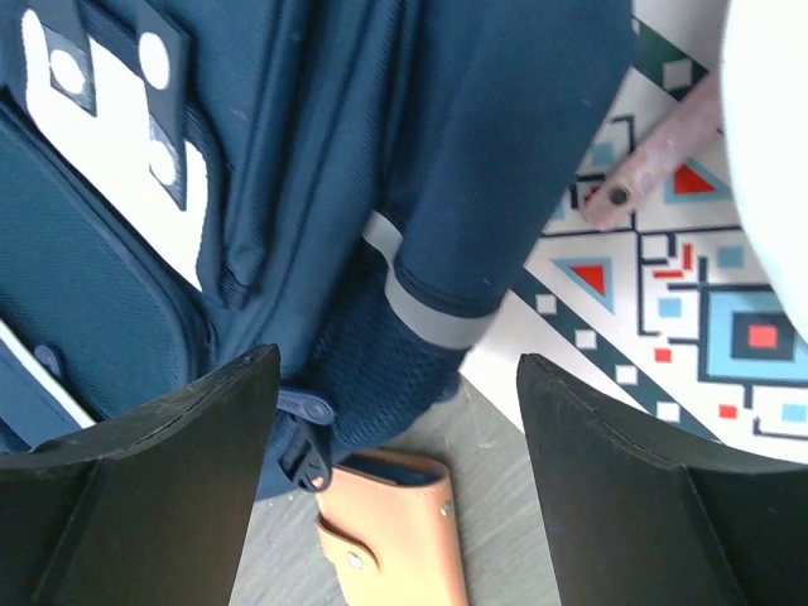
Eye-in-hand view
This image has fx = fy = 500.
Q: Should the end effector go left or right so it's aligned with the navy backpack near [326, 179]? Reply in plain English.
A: With respect to the fingers, the navy backpack near [326, 179] is located on the left.
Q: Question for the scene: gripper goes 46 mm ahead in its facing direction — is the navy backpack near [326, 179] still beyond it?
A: No.
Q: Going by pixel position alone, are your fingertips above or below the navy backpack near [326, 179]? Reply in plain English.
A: The fingertips appear below the navy backpack near [326, 179] in the image.
